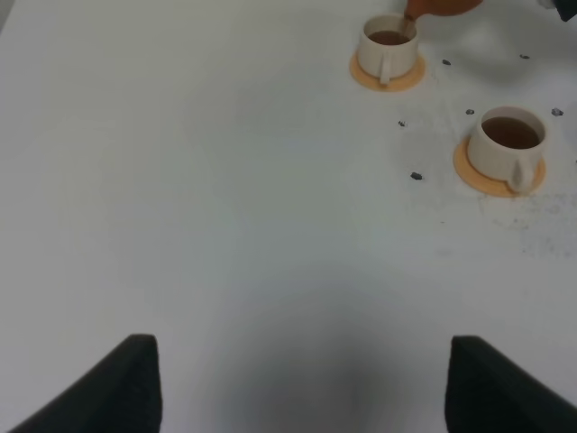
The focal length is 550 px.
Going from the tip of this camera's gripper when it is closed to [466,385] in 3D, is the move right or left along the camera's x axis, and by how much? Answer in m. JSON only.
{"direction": "right", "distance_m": 0.031}

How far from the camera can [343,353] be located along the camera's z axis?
360mm

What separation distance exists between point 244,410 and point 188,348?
5.6cm

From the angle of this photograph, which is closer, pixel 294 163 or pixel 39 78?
pixel 294 163

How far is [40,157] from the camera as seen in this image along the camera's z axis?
46.0 centimetres

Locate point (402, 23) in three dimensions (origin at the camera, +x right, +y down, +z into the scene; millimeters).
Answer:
(101, -182, 510)

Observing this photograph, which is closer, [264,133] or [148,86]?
[264,133]

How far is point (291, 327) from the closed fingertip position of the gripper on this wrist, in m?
0.250

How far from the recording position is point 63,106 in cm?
49.6

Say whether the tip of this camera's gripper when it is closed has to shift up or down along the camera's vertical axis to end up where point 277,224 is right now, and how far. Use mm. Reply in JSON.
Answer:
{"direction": "up", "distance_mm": 27}

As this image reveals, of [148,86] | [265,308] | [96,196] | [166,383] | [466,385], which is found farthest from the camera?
[148,86]

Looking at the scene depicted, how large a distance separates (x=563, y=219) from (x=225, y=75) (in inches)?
12.56

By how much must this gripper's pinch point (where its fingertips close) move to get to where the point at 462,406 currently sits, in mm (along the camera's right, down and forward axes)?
(31, 8, -11)

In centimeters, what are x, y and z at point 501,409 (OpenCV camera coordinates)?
(3.6, 3.3, 9.6)

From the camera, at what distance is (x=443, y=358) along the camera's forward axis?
0.358 m

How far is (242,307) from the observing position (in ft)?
1.244

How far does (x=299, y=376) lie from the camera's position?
0.351m

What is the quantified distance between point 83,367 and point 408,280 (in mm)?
227

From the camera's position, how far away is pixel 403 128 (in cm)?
47.9

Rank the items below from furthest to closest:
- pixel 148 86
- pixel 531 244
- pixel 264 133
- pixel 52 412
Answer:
pixel 148 86
pixel 264 133
pixel 531 244
pixel 52 412

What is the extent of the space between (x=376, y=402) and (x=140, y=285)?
180 millimetres

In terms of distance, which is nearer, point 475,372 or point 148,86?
point 475,372

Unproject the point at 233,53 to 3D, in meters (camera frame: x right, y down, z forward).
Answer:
(-0.058, -0.163, 0.539)

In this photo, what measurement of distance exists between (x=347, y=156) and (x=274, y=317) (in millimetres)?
159

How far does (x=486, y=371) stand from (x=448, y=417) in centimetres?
2.5

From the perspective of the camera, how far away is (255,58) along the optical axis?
0.535 m

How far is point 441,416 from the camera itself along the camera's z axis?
337 mm
